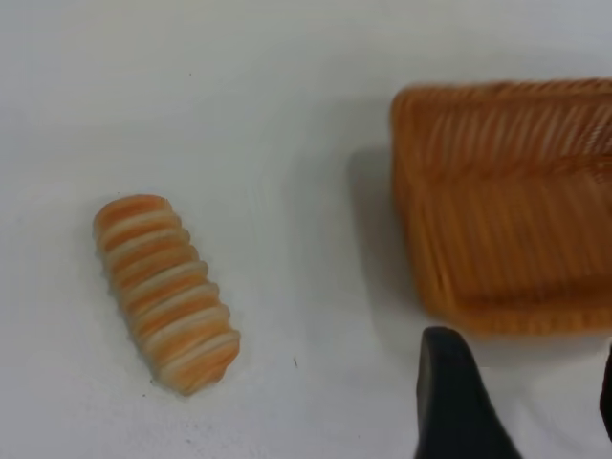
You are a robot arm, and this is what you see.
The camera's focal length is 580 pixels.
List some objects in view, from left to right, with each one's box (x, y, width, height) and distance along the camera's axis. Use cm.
- bread loaf: [95, 195, 145, 200]; 38.2 cm
- brown basket: [391, 79, 221, 256]; 52.9 cm

